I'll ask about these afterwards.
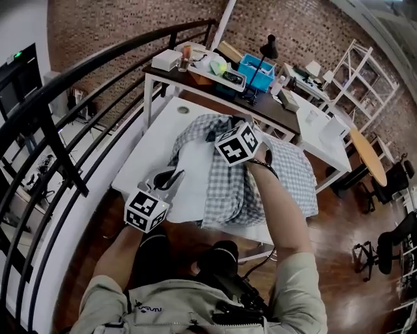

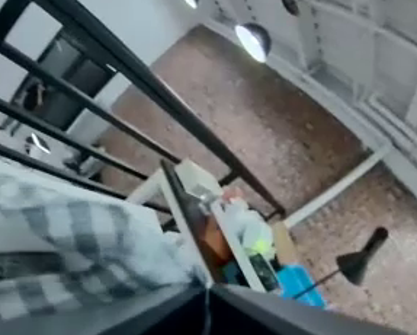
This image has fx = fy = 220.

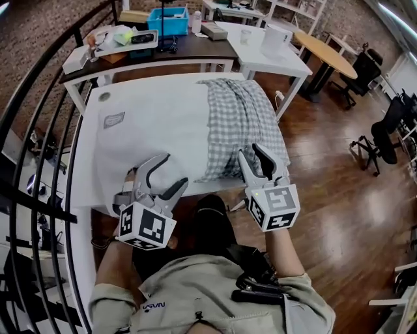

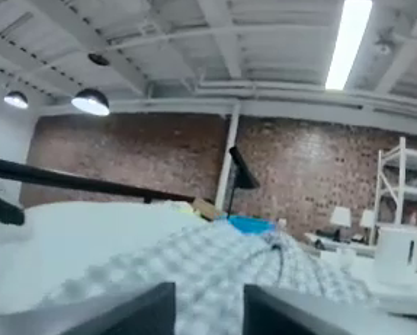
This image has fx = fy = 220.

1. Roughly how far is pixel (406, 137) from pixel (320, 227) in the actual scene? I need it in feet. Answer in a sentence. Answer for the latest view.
It comes to 5.9 feet.
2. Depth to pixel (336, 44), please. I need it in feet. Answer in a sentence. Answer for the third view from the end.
The camera is 8.6 feet from pixel (336, 44).
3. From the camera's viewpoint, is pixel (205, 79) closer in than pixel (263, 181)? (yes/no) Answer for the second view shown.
no
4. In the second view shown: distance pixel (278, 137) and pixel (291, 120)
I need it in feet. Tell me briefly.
Roughly 1.1 feet in a straight line.
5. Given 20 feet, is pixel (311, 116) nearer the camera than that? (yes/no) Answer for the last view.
yes
